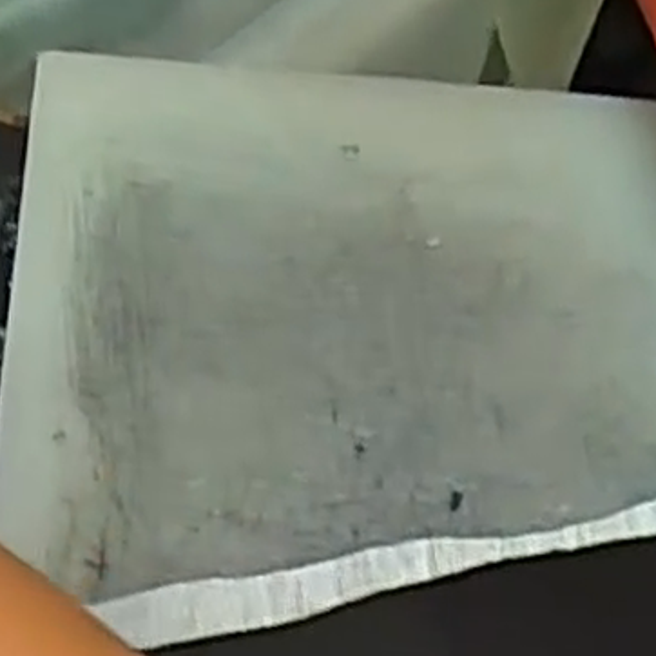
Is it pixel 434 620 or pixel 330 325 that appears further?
pixel 330 325

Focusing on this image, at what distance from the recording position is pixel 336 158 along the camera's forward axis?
0.61 m

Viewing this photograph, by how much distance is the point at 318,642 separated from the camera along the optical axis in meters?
0.45

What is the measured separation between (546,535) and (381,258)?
0.15 metres

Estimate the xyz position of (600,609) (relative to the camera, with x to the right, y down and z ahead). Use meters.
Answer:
(0.098, 0.102, 0.484)

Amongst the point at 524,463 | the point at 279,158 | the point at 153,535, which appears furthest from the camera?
the point at 279,158

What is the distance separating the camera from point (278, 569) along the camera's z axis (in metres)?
0.46

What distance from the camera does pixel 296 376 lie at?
0.52m

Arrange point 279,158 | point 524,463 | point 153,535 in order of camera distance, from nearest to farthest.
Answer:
point 153,535 → point 524,463 → point 279,158

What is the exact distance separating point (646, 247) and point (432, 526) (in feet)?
0.64

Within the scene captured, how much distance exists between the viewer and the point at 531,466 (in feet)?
1.68

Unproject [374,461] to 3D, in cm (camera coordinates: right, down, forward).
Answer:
(1.7, 5.0, 49.5)

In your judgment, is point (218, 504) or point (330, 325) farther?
point (330, 325)

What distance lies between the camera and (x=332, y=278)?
1.825 feet

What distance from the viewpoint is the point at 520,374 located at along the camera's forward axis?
0.54m

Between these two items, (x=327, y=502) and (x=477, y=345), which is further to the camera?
(x=477, y=345)

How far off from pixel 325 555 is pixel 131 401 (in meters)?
0.10

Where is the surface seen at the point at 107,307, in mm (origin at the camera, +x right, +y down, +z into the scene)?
(-90, -8, 523)

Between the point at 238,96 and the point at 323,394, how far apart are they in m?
0.18

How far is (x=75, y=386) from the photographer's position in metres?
0.49

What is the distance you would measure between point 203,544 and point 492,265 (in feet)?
0.63

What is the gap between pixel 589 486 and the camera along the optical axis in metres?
0.51

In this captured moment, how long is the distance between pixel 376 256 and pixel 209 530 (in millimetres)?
163
